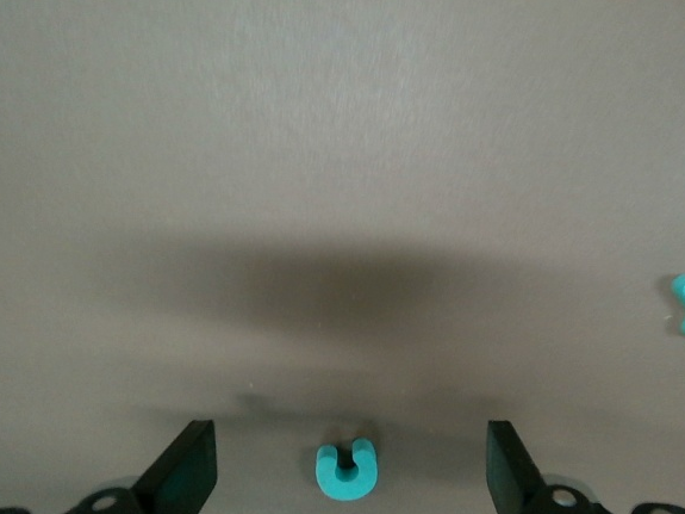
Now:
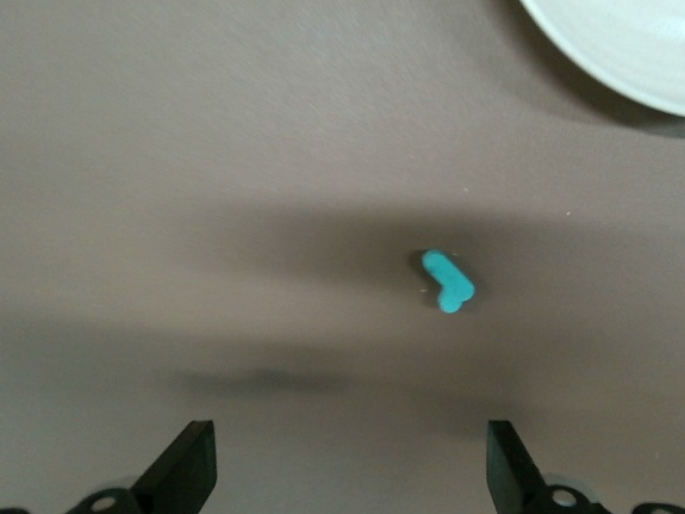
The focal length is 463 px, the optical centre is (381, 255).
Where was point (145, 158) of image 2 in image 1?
[405, 162]
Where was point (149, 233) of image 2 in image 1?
[395, 245]
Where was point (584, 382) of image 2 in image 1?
out of view
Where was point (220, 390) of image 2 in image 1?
[443, 423]
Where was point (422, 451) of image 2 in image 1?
[644, 492]
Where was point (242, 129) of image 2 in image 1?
[513, 139]
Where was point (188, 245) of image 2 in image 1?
[436, 260]
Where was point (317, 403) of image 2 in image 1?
[544, 438]
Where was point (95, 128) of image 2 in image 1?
[356, 126]
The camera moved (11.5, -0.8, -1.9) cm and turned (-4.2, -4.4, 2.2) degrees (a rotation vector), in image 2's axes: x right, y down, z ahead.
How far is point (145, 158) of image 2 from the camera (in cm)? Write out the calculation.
In image 1: (405, 162)
Lens distortion: small
With the camera's turn undone = (405, 162) rotated by (4.2, 4.4, -2.2) degrees = (437, 124)
Shift in x = 437 - 145 = 292 px
Pixels from centre = 437 - 381 = 56 px
Depth = (focal length * move right - pixels from centre * move ahead) / shift = (463 * 11.5 - 56 * (-1.9)) / 292 = (5324.5 - (-106.4)) / 292 = 5430.9 / 292 = 18.6 cm
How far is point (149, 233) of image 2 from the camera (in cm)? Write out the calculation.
In image 1: (395, 245)
Lens distortion: small
With the camera's turn undone = (395, 245) rotated by (4.2, 4.4, -2.2) degrees = (430, 210)
Shift in x = 430 - 149 = 281 px
Pixels from centre = 430 - 381 = 49 px
Depth = (focal length * move right - pixels from centre * move ahead) / shift = (463 * 11.5 - 49 * (-1.9)) / 281 = (5324.5 - (-93.1)) / 281 = 5417.6 / 281 = 19.3 cm
